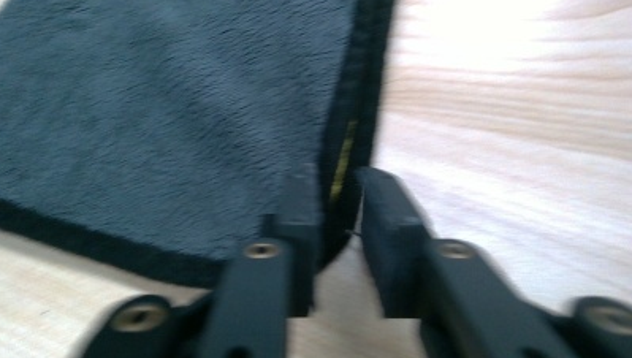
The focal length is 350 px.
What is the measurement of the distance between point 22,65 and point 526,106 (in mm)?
209

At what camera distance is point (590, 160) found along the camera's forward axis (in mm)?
117

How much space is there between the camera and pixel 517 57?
138mm

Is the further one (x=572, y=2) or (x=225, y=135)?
(x=572, y=2)

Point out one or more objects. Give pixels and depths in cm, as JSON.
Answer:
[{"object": "yellow tag", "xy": [341, 165], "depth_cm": 10.3}]

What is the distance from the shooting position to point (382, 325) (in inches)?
4.12

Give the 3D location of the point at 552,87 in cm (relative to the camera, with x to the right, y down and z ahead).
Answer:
(8.9, -3.5, 13.1)

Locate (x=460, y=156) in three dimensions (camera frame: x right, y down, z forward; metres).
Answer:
(0.052, -0.008, 0.124)

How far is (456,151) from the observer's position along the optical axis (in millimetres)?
125

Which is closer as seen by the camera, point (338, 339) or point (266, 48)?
point (338, 339)

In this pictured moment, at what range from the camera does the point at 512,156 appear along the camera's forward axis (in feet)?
0.399

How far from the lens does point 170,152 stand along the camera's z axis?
0.370 ft

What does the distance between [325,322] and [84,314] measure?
83mm

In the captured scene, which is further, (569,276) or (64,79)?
(64,79)

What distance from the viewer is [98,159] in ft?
0.387

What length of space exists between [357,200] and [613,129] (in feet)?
0.321

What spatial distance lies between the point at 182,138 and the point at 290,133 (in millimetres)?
37

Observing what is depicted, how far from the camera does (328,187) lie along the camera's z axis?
10.0 centimetres
